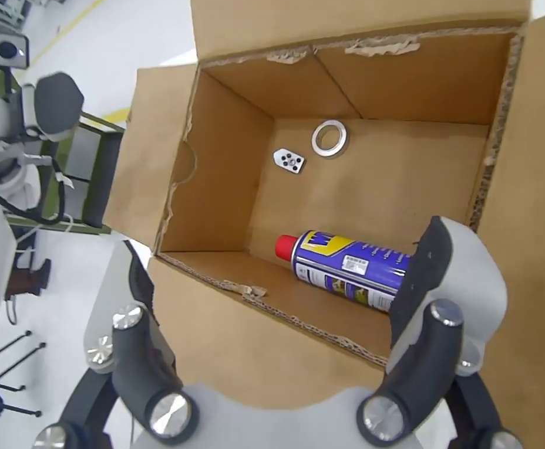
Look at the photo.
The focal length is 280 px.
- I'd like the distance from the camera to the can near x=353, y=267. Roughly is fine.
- 1 foot
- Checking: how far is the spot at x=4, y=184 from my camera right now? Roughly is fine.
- 1 foot
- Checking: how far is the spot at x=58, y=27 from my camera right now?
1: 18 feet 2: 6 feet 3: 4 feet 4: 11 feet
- 4
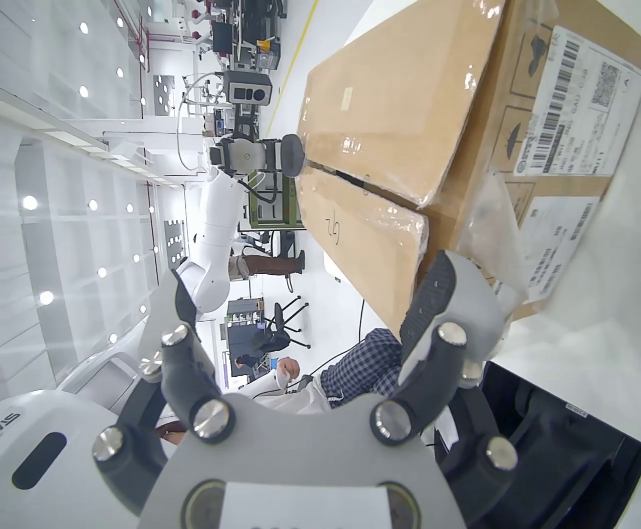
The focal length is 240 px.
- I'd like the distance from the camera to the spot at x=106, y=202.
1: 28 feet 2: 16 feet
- 2
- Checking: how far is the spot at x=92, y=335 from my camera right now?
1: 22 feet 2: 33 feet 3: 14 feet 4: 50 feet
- 3
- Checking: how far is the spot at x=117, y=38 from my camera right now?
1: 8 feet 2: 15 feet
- 2
